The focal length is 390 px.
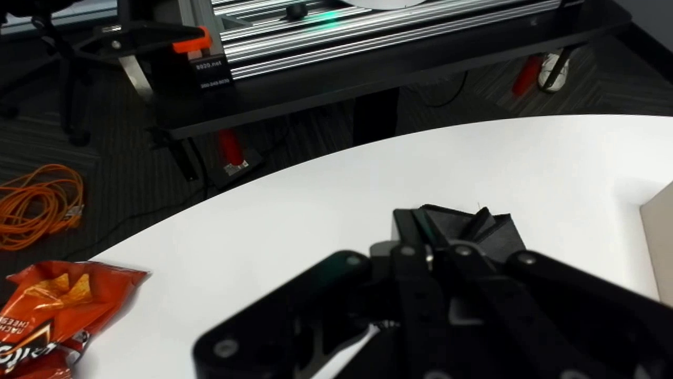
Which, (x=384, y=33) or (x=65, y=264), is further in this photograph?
(x=384, y=33)

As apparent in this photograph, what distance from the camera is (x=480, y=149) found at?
19.45 inches

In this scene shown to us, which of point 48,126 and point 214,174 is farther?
point 48,126

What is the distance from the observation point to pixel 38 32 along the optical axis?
1813 millimetres

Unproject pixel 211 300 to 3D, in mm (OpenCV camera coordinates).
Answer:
(-128, 110, 386)

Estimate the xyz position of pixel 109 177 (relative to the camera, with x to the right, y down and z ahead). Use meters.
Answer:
(-0.823, -0.047, 1.384)

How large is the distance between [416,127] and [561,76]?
682 millimetres

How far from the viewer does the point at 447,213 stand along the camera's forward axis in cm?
43.6

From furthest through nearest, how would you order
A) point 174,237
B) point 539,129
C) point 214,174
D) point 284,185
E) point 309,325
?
point 214,174 > point 539,129 > point 284,185 > point 174,237 > point 309,325

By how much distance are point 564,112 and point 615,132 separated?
118.4 centimetres

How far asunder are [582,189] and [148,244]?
501 millimetres

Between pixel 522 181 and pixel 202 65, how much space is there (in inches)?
15.25

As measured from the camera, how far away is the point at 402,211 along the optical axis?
0.162 m

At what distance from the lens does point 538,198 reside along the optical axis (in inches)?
17.80

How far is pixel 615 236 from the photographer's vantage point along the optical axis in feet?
1.393

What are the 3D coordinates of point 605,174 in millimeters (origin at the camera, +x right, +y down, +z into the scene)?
(324, -20, 471)

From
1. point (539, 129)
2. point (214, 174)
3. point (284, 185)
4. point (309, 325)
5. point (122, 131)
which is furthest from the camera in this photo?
point (122, 131)

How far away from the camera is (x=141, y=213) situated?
4.269ft

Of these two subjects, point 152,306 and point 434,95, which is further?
point 434,95

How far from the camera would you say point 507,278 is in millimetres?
104

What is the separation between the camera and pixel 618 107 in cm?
155.0

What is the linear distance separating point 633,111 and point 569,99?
0.792 feet

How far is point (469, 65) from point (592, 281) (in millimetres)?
398
